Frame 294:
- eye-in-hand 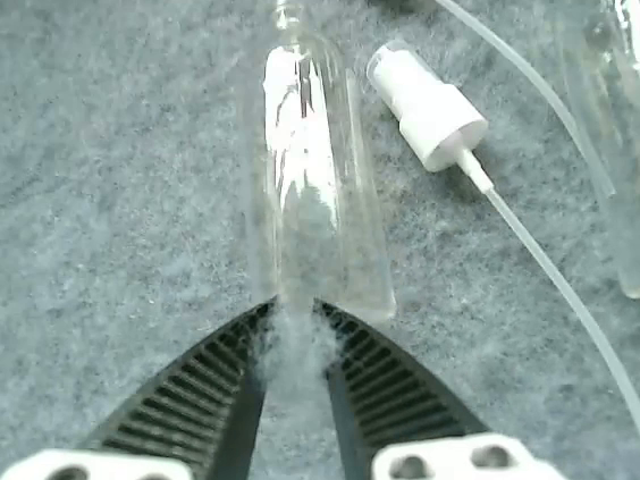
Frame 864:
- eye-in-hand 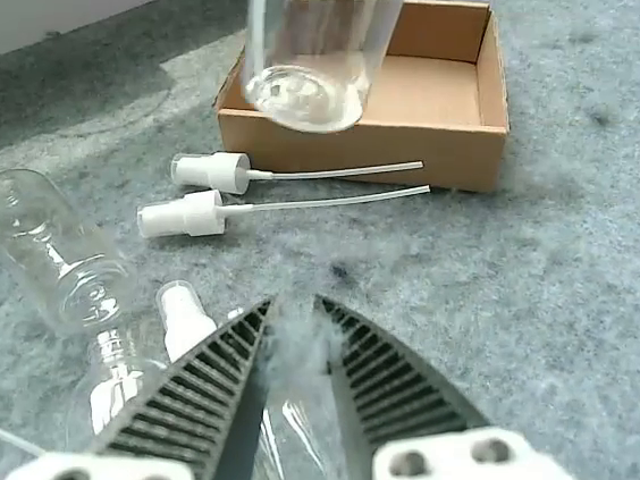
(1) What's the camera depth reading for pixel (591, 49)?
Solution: 39.2 centimeters
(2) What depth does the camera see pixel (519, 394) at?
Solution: 20.8 centimeters
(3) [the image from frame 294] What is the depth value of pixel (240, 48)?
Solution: 20.4 centimeters
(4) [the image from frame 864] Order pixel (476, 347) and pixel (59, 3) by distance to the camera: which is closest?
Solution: Pixel (476, 347)
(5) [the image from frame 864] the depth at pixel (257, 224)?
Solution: 27.1 centimeters
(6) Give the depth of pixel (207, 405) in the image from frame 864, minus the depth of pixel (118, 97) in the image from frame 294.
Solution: -12.6 centimeters
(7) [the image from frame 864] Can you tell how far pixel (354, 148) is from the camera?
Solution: 27.2 centimeters
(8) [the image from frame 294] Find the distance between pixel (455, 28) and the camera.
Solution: 17.7 centimeters
